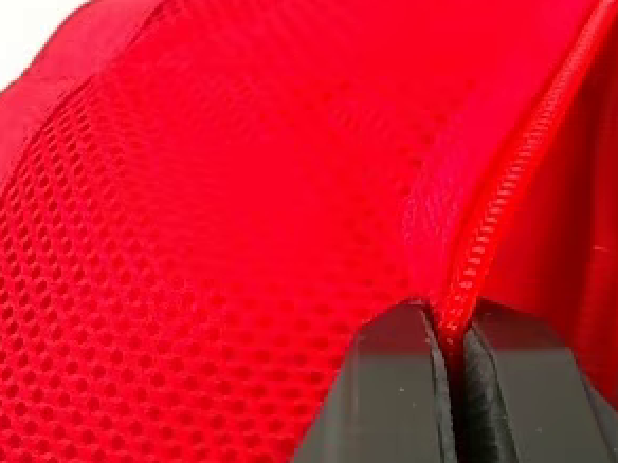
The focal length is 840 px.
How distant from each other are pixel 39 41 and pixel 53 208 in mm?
70

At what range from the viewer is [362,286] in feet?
0.426

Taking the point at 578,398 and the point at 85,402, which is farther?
the point at 85,402

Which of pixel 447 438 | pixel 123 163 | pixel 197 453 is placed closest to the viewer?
pixel 447 438

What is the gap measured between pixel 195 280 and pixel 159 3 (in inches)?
3.67

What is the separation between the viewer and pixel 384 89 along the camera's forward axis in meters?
0.163

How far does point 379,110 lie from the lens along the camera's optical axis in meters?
0.159

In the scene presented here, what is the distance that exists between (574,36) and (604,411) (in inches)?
2.33

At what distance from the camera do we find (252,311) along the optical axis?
0.138 meters

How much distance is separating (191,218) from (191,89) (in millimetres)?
39

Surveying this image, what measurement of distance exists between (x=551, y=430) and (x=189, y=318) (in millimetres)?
85

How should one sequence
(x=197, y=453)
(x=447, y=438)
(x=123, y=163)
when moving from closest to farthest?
(x=447, y=438) < (x=197, y=453) < (x=123, y=163)

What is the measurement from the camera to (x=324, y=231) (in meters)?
0.143

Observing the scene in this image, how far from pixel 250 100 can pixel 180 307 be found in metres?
0.052

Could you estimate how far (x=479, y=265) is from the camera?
0.089m

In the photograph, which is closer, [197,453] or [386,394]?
[386,394]

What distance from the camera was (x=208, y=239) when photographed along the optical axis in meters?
0.151

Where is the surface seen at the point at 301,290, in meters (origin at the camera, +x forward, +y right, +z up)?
(0.136, -0.001, -0.010)

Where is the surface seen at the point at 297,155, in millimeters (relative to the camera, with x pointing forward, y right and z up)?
(160, -2, 14)

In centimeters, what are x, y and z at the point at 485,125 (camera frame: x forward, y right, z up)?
(10.2, 2.2, 1.3)

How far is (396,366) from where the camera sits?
0.247 feet

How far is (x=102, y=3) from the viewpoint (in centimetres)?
22.3

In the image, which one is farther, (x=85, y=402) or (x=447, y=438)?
(x=85, y=402)
